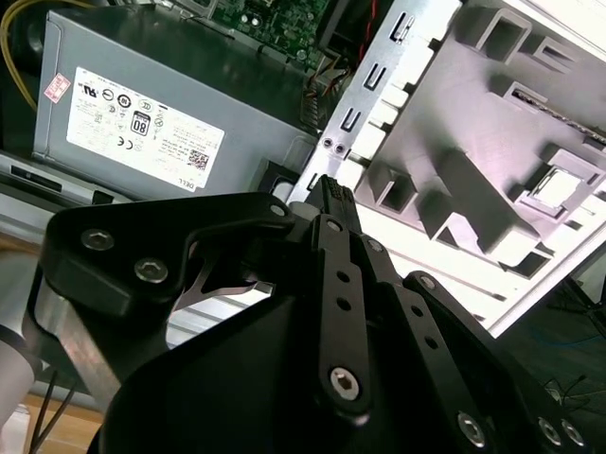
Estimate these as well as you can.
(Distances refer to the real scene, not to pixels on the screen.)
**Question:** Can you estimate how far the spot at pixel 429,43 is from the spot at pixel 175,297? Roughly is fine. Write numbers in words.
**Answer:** Three hundred twenty-one millimetres

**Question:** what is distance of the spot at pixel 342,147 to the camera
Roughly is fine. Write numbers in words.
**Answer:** One hundred eighty-six millimetres

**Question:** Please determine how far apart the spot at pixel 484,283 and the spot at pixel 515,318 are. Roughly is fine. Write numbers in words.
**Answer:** Eighty-two millimetres

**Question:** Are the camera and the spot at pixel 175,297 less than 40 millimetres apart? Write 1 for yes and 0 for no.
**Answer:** 0

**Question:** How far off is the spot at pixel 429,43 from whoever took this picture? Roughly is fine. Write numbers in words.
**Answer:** Three hundred fourteen millimetres

